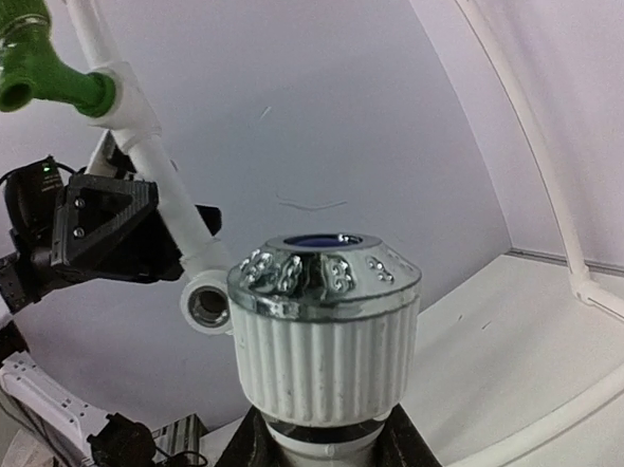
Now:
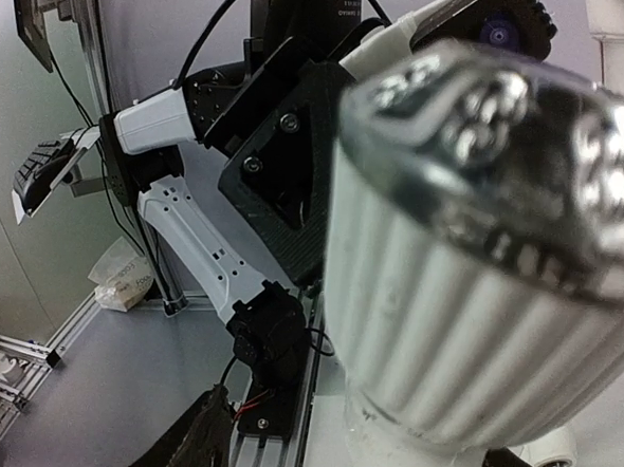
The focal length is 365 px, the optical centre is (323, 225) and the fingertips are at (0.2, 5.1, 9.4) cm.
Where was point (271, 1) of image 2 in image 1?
[6, 197]
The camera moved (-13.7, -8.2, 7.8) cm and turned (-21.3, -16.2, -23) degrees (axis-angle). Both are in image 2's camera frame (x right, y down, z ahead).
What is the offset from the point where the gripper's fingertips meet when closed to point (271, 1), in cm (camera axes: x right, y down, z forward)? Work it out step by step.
In image 1: (6, 197)
Lens distortion: too large to triangulate
Depth by eye ~ 19.3 cm
Right of the camera ~ -3.2 cm
Down from the camera ~ -13.7 cm
Offset = (right, down, depth) - fingertips = (-3.2, -13.7, 19.3) - (0.2, 5.1, 9.4) = (-3.4, -18.8, 9.9) cm
Between the fingers? no
